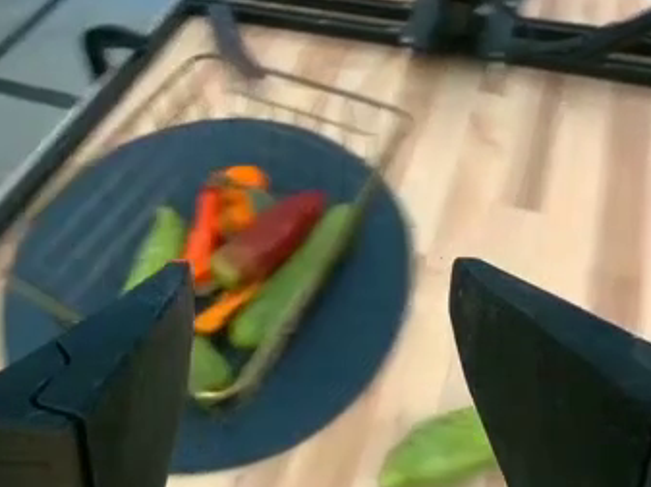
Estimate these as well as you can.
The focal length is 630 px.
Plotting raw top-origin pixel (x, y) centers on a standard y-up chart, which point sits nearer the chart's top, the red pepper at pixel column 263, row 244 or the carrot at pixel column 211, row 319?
the carrot
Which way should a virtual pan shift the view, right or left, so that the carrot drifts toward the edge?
right
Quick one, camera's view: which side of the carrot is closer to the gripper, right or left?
right
